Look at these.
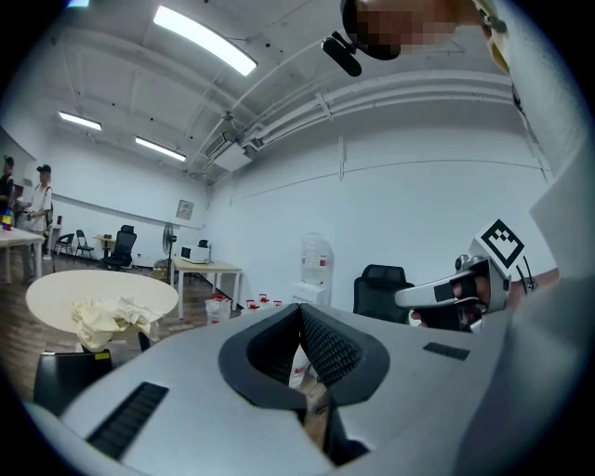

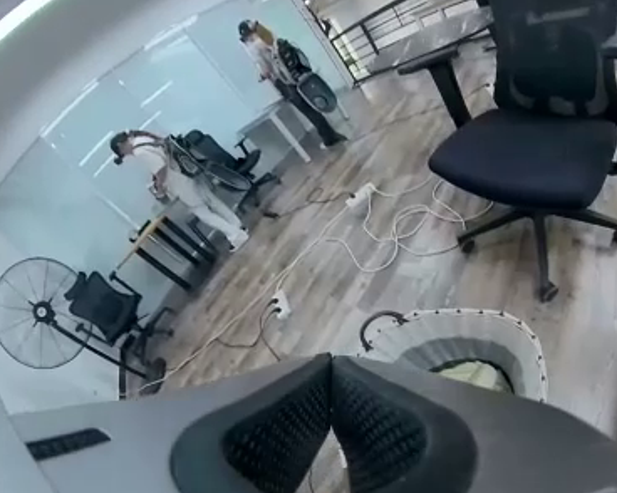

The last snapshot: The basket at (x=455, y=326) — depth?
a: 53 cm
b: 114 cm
a
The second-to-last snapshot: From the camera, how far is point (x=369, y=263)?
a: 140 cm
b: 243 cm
a
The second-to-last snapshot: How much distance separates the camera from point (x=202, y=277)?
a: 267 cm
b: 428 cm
b
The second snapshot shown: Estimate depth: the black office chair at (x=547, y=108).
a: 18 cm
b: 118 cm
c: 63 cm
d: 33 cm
c
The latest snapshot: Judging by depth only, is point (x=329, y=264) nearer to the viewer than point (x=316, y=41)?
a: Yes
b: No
a
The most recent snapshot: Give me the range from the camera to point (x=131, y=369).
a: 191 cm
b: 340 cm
a
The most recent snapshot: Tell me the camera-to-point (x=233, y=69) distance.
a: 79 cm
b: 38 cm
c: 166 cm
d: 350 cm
d
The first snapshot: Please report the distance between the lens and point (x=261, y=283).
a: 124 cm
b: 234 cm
b
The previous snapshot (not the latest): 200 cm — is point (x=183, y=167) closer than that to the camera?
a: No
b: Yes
a
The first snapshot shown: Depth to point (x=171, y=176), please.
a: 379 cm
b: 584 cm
a
